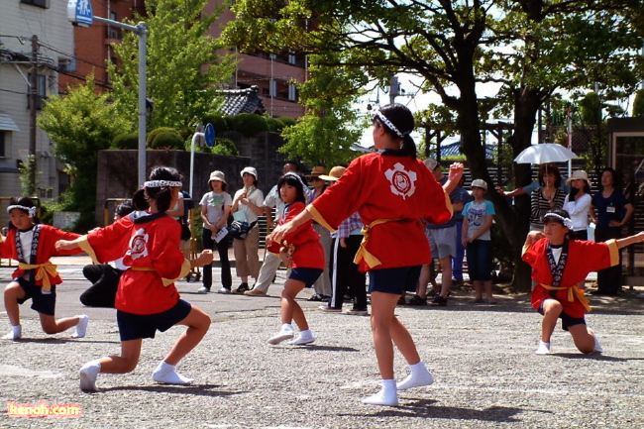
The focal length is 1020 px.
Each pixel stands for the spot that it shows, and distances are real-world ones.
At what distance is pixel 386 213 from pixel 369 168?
27 centimetres

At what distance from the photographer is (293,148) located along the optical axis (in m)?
34.4

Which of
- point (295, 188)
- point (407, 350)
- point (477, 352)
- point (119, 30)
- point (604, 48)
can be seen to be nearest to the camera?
point (407, 350)

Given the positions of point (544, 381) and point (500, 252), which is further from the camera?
point (500, 252)

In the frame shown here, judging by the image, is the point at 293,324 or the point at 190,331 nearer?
the point at 190,331

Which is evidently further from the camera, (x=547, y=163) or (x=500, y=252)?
(x=500, y=252)

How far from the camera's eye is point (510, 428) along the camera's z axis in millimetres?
4820

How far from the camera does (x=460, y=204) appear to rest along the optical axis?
12.7m

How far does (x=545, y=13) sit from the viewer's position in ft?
47.6

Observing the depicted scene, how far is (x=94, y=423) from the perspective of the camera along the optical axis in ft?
16.0

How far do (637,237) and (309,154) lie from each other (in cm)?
2785

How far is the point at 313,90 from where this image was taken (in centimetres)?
1566

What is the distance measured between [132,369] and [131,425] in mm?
1277

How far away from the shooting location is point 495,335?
355 inches

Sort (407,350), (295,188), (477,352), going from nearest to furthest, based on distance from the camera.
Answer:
(407,350)
(477,352)
(295,188)

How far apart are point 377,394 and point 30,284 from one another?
13.6 feet

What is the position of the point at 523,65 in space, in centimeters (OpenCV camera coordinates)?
(291, -215, 1477)

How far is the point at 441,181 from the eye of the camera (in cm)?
1344

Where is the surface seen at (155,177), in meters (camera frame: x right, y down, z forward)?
(-1.02, -0.22, 6.27)

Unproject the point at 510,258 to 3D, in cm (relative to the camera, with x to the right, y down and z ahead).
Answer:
(284, 66, 1541)

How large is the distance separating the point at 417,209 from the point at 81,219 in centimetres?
2434

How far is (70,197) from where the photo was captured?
30.3 meters

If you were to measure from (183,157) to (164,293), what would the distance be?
21.4 m
